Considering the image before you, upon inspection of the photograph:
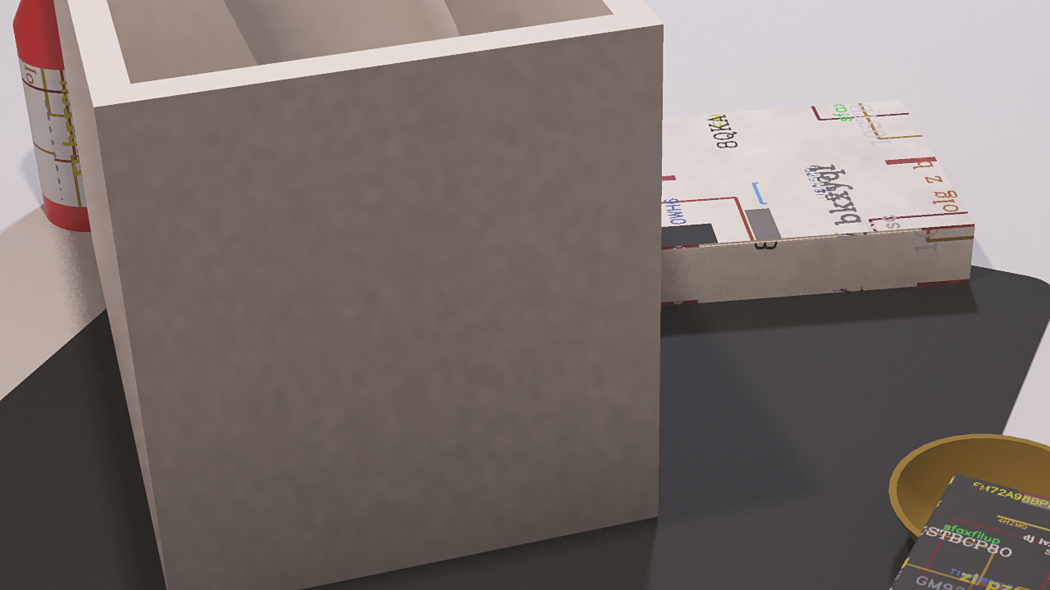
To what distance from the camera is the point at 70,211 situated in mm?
1038

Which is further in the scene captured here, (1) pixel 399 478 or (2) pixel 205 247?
(1) pixel 399 478

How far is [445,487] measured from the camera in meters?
0.787

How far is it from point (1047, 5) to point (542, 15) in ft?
1.804

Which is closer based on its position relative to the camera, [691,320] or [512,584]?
[512,584]

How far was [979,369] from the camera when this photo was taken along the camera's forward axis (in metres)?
0.910

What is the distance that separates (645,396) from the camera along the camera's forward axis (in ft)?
2.597

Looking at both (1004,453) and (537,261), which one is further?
(1004,453)

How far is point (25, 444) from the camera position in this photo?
880mm

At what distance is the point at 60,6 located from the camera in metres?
0.858

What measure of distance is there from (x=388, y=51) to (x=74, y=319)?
0.337 metres

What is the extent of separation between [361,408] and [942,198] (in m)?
0.359

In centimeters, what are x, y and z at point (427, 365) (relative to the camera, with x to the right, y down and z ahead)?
(-3.7, 2.7, 75.5)

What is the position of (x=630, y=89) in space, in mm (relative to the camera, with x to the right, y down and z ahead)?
(38, -74, 719)

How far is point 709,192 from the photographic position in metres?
0.992

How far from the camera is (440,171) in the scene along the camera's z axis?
714 mm

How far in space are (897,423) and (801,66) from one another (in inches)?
14.45
